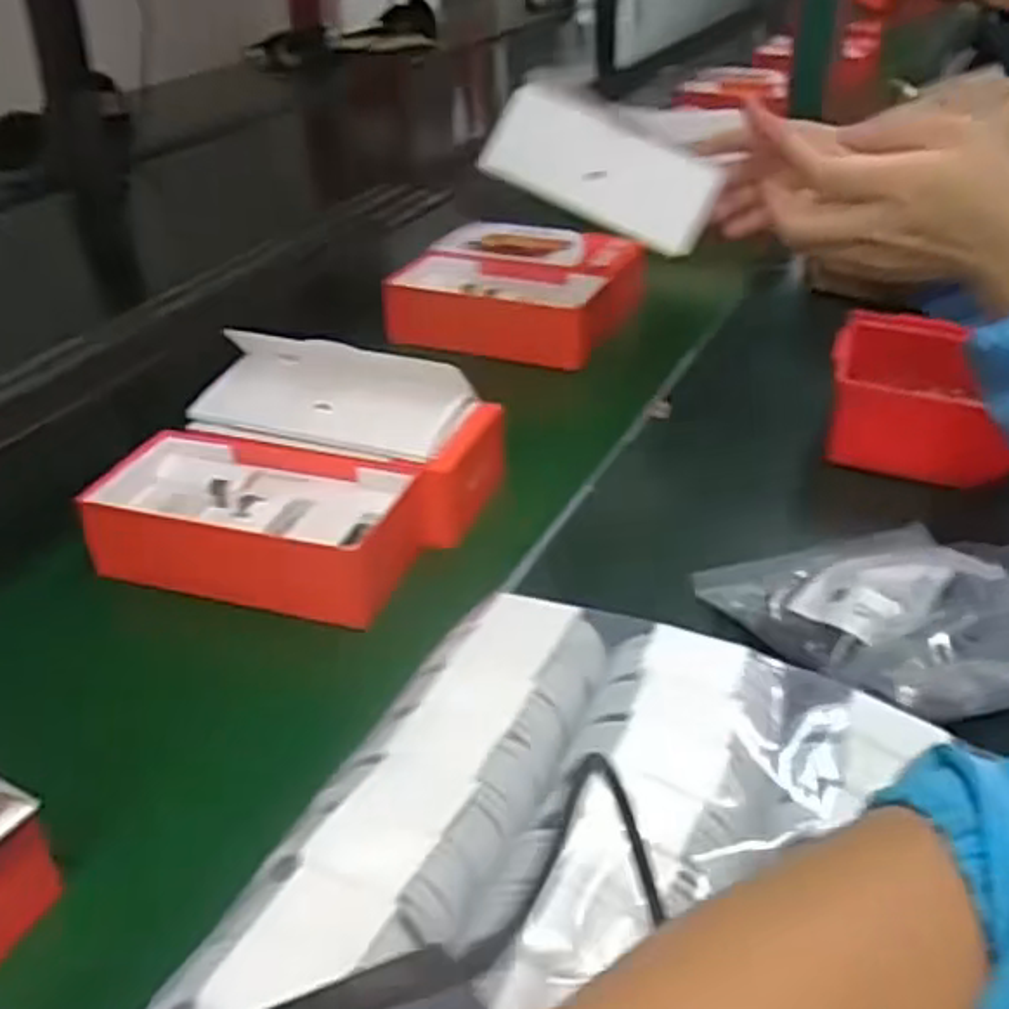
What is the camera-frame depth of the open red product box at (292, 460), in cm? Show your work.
Edges: (128, 455), (474, 525)
Real size across the line of sight ≈ 21.3 cm
Size in the image = sqrt((474 - 128)^2 + (525 - 455)^2) = 353 px
Focal length ≈ 1030 px
Depth = focal length * real size / size in the image = 1030 * 21.3 / 353 = 62.2 cm
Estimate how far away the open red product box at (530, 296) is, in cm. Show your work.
Edges: (384, 283), (638, 308)
Real size across the line of sight ≈ 22.3 cm
Size in the image = sqrt((638 - 384)^2 + (308 - 283)^2) = 255 px
Depth = focal length * real size / size in the image = 1030 * 22.3 / 255 = 90.1 cm
